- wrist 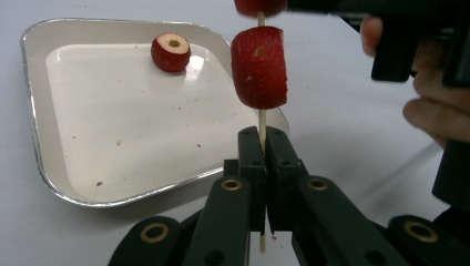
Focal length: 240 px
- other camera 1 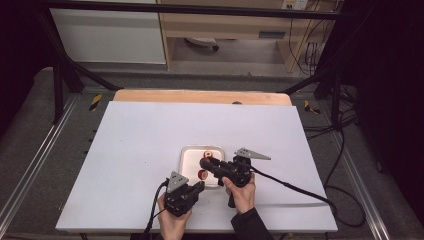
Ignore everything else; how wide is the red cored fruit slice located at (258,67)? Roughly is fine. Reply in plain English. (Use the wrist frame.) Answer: About 18mm.
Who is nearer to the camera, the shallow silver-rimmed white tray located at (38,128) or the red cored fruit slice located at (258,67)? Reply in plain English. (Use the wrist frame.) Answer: The red cored fruit slice is closer.
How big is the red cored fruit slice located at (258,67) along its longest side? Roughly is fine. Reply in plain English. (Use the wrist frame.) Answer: around 27mm
